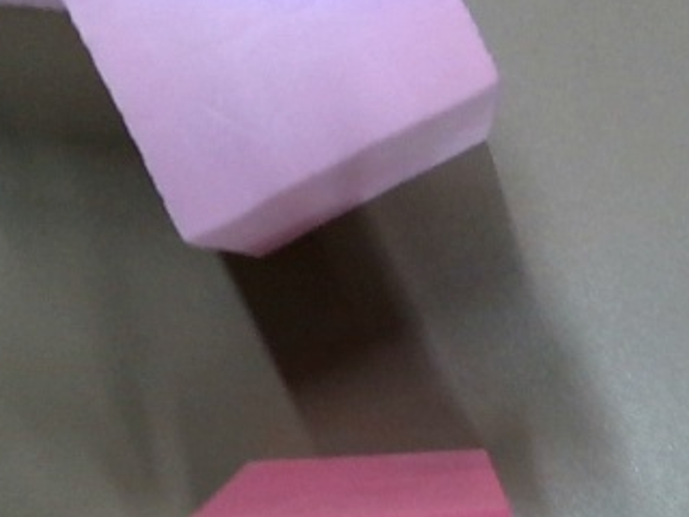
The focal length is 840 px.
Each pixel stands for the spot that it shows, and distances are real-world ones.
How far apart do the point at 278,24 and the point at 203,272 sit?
7.8 cm

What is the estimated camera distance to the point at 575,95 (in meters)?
0.203

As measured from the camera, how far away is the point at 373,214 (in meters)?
0.207

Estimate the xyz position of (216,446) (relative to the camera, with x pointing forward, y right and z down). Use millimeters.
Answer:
(208, -31, 47)

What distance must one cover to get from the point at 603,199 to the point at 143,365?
12.0cm

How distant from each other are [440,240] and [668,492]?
0.280 feet

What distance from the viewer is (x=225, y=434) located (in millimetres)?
208

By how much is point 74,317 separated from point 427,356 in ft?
0.285

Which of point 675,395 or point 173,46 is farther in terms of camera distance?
point 675,395

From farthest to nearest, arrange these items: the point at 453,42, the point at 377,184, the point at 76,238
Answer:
the point at 76,238 → the point at 377,184 → the point at 453,42

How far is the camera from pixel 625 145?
0.202 metres

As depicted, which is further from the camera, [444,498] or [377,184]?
[377,184]

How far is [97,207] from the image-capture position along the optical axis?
8.42 inches

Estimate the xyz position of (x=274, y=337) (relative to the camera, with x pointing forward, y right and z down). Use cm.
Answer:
(20.8, -1.7, 2.0)

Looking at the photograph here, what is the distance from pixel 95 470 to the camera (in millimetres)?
211

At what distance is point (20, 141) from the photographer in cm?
21.6

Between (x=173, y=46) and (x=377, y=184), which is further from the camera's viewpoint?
(x=377, y=184)

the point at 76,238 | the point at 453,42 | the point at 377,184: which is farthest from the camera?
the point at 76,238

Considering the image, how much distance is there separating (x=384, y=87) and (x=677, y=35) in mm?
95

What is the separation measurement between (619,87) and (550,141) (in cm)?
2.2

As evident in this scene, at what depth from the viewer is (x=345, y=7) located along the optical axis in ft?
0.491

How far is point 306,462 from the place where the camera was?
0.674ft

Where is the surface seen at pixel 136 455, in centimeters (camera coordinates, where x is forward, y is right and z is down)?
(21.0, -5.1, 4.9)
